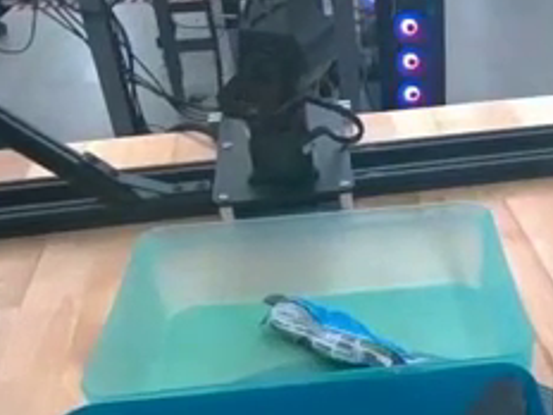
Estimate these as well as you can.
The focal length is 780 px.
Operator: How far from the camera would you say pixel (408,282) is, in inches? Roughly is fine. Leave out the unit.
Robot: 24
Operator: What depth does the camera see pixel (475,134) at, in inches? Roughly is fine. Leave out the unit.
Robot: 31
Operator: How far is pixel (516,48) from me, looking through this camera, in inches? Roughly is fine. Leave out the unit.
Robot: 139
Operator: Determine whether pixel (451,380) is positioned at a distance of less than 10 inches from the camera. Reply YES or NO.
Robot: NO.
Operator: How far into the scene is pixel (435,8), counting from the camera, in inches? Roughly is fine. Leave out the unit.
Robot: 107
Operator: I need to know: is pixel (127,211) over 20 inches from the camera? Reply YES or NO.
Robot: YES.
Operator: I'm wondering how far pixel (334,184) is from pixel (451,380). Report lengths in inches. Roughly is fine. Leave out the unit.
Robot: 13
